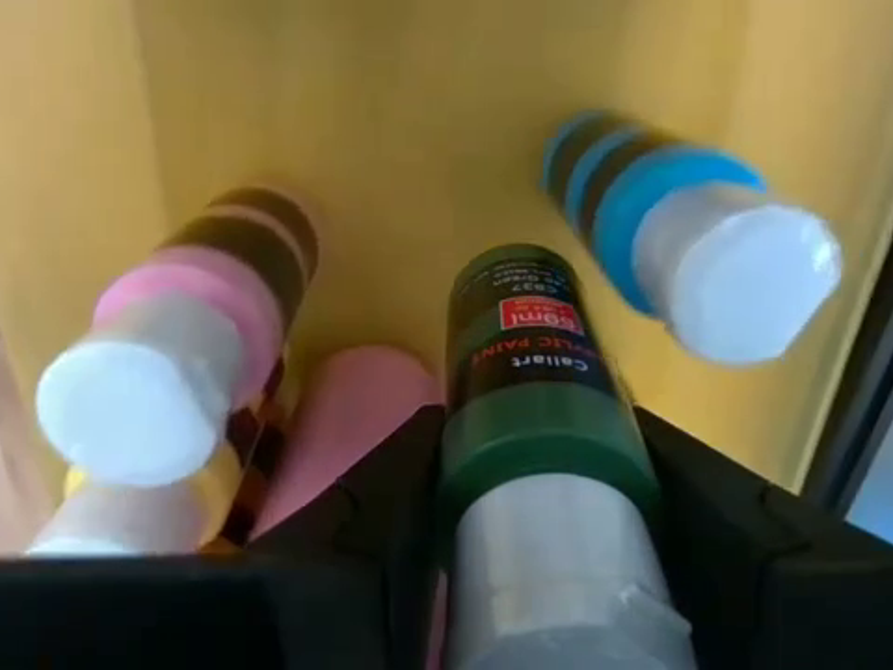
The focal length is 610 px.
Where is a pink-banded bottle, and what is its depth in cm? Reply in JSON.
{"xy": [177, 363], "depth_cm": 9.3}
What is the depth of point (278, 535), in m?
0.062
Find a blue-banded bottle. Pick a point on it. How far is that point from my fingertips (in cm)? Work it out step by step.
Where the fingertips would meet: pixel (539, 434), depth ≈ 10.9 cm
Blue-banded bottle: pixel (679, 231), depth ≈ 9.5 cm
Ahead = object depth − fingertip depth = 9.5 − 10.9 = -1.4 cm
Right of the fingertips ≈ 2.1 cm
Down from the fingertips ≈ -3.4 cm
Distance = √(ahead² + right² + down²) = √((-1.4)² + 2.1² + (-3.4)²) = 4.2 cm
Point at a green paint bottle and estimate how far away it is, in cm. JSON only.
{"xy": [540, 399], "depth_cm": 8.5}
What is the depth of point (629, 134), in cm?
13.5
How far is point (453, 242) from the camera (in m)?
0.190
